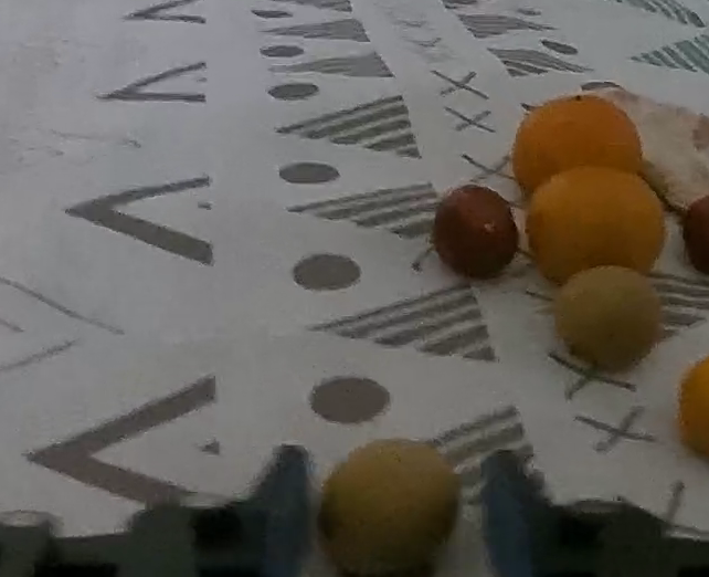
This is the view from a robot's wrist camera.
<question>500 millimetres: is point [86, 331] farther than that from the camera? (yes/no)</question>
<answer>no</answer>
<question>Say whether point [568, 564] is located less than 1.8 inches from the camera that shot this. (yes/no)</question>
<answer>no</answer>
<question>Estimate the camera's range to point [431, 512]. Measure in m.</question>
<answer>Maybe 0.152 metres.</answer>
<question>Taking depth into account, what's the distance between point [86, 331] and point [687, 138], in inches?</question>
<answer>It's about 8.4 inches.</answer>
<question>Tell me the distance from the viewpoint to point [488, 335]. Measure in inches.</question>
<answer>8.5 inches.</answer>
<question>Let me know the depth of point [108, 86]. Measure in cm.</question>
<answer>It's 30.7 centimetres away.</answer>
